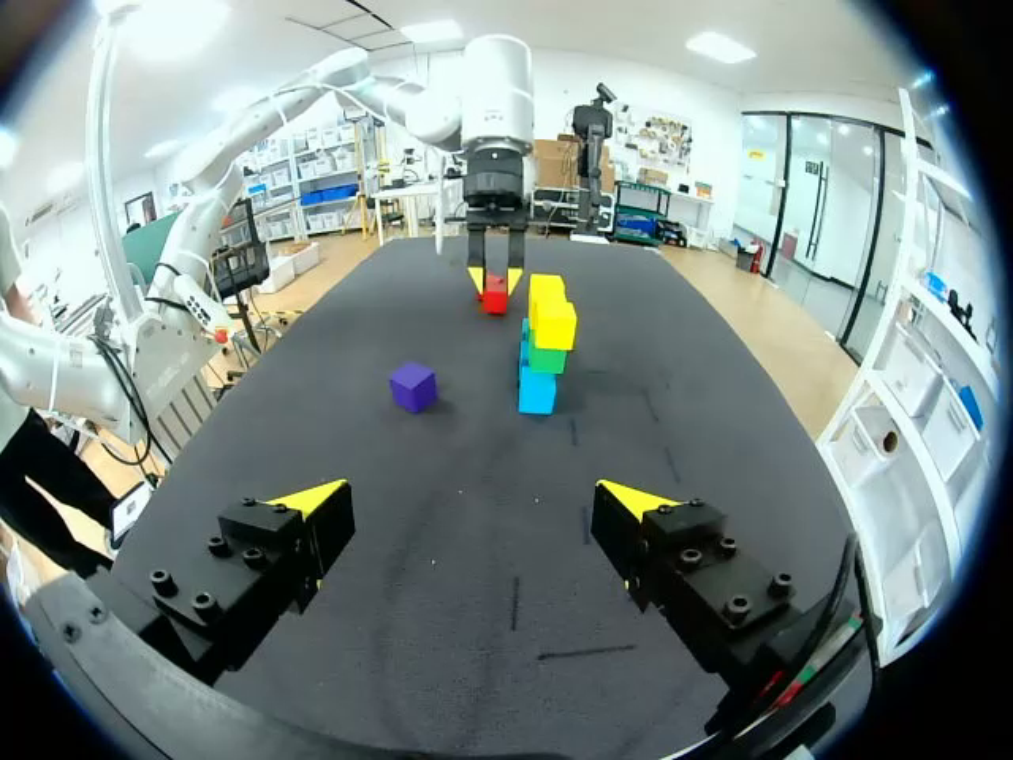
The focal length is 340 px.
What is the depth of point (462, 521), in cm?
20.9
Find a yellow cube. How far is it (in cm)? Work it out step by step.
Pixel: (554, 325)
Edge pixels: (534, 323), (575, 326)
Size in the image = √((575 - 534)² + (326 - 323)²) = 41 px
True size ≈ 3.3 cm
Depth = focal length · true size / size in the image = 340 · 3.3 / 41 = 27.4 cm
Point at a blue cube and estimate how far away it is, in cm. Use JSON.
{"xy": [535, 399], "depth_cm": 28.7}
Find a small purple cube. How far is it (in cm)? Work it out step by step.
Pixel: (413, 380)
Edge pixels: (413, 363), (413, 412)
Size in the image = 412 - 363 = 49 px
True size ≈ 4.4 cm
Depth = focal length · true size / size in the image = 340 · 4.4 / 49 = 30.5 cm
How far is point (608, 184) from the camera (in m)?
3.364
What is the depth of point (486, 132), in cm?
33.1
